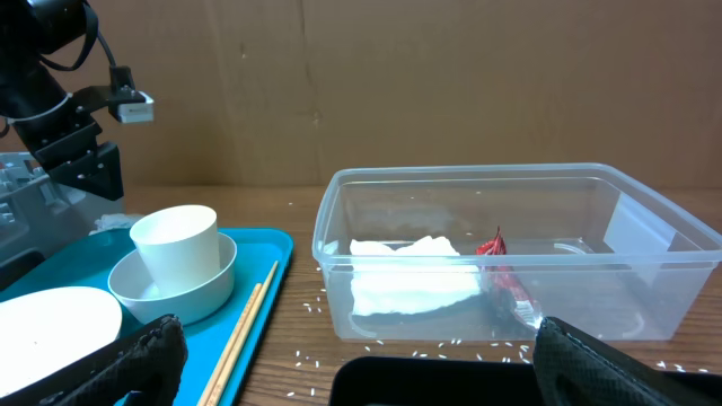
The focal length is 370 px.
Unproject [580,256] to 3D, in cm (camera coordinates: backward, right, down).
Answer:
(-26.7, 16.3, 4.0)

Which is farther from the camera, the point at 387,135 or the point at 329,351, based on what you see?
the point at 387,135

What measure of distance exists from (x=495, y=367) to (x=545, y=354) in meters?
0.166

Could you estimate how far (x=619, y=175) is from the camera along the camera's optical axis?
387 millimetres

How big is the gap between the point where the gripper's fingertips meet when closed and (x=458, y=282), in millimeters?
210

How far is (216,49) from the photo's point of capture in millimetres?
564

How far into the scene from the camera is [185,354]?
0.098 metres

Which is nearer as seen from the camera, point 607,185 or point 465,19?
point 607,185

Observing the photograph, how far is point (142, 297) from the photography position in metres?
0.375

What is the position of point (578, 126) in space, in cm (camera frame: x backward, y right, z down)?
(-54.6, 33.2, -11.2)

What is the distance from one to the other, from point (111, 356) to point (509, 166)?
42.1cm

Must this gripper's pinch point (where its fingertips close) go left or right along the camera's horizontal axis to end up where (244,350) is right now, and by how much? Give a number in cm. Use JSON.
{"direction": "left", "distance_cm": 9.9}

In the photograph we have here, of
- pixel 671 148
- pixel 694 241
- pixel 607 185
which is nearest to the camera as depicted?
pixel 694 241

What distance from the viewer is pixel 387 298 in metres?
0.301

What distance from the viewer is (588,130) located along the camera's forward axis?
1.794 feet

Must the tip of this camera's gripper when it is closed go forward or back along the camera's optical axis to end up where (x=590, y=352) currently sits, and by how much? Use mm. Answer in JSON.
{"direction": "back", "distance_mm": 22}

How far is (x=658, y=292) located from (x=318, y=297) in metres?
0.294

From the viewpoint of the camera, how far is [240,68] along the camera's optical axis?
22.57 inches

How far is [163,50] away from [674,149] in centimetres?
80.1

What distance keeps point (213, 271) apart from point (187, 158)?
0.376 metres

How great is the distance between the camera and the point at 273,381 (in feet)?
0.967

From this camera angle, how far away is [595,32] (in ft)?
1.606

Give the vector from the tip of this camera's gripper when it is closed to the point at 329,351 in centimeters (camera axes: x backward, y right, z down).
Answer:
(-22.5, -2.4, 9.6)

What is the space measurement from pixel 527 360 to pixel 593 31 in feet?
1.461

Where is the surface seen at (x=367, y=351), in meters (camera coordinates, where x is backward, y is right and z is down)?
(-0.317, 0.008, 0.130)

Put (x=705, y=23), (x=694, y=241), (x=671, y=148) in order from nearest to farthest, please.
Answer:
(x=694, y=241), (x=705, y=23), (x=671, y=148)

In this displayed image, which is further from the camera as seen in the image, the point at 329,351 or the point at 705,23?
the point at 705,23
